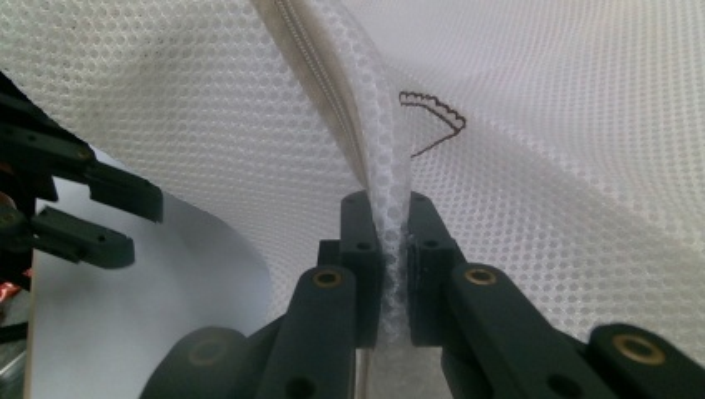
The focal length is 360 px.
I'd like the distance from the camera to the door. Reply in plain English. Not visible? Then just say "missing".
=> missing
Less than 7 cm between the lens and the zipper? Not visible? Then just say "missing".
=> No
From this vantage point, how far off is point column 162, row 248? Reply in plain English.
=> About 23.2 cm.
